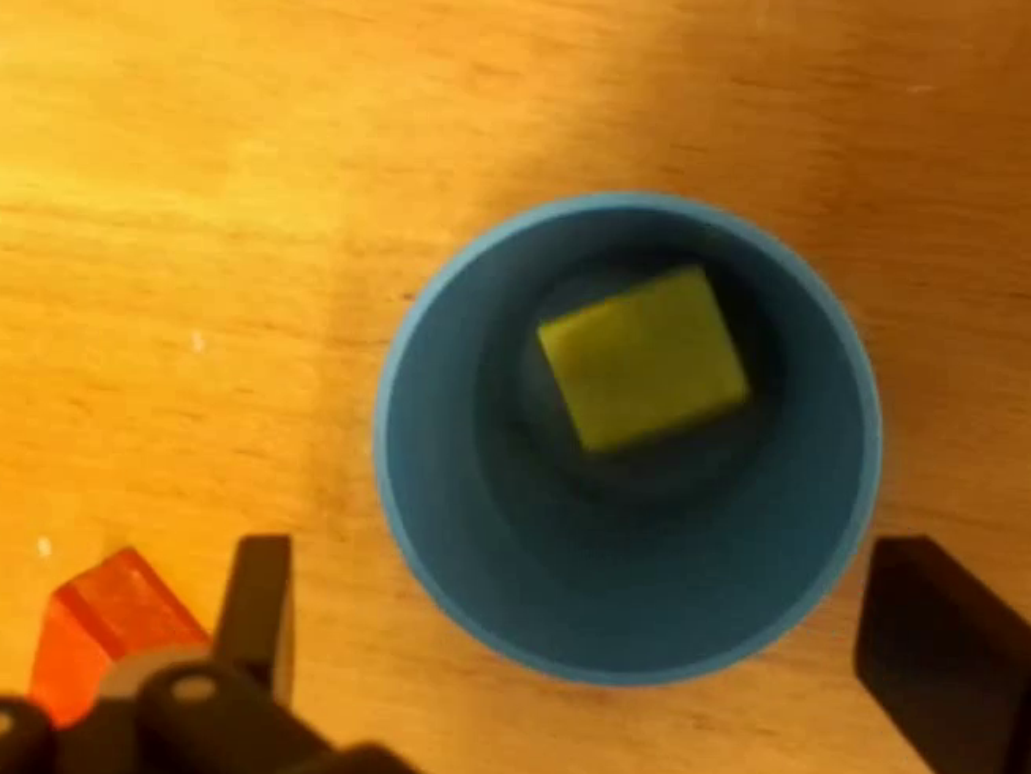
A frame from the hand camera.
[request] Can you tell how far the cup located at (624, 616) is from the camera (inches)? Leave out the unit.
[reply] 8.4
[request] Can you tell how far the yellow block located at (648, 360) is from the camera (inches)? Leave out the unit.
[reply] 9.6
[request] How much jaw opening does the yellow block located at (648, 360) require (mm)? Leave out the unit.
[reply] 37
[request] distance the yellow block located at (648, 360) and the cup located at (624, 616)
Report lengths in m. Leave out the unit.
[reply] 0.060
